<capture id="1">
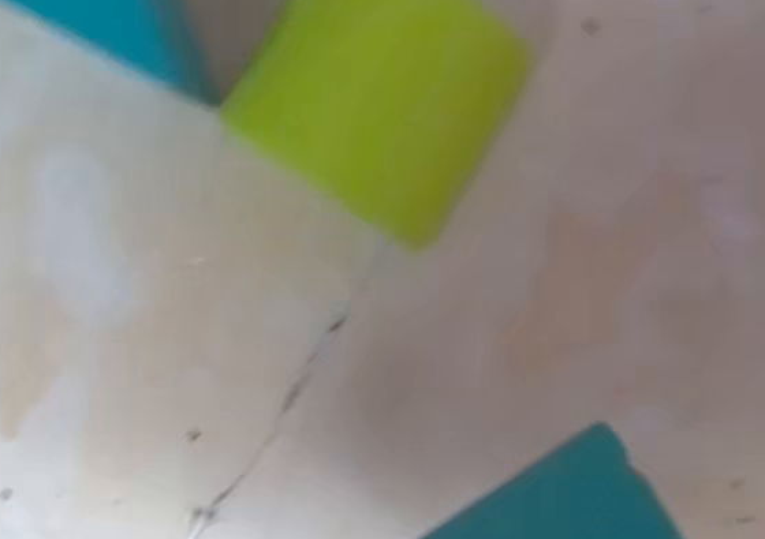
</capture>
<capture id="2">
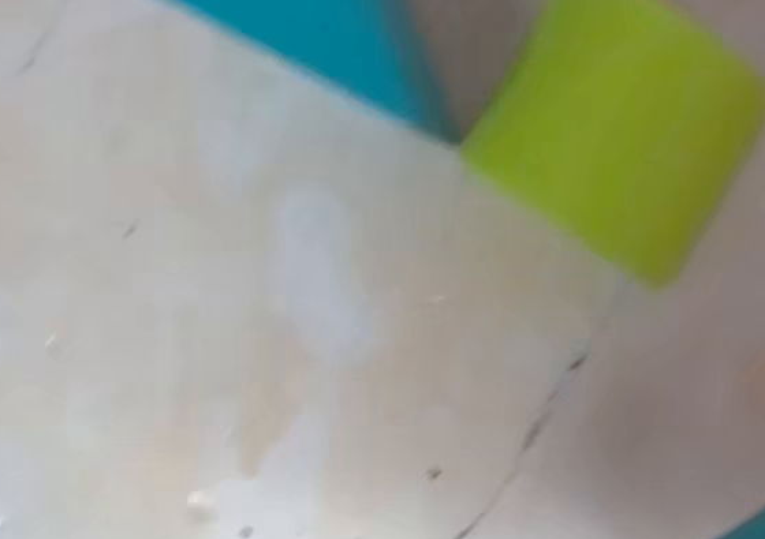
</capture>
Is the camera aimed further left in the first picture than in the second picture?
No
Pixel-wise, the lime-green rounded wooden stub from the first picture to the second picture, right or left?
Right
